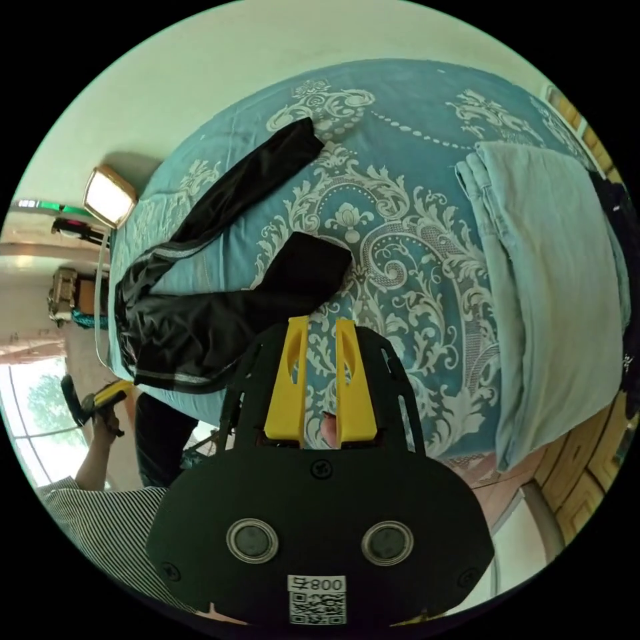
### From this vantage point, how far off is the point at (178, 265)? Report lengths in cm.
That's 37.1 cm.

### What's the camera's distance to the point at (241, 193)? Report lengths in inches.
I'd say 11.0 in.

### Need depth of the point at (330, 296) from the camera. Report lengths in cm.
Roughly 24.5 cm from the viewpoint.

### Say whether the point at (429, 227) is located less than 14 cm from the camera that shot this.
no

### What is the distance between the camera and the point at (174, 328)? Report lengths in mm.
About 367 mm from the camera.

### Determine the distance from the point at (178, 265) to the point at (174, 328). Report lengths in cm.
The distance is about 15.7 cm.

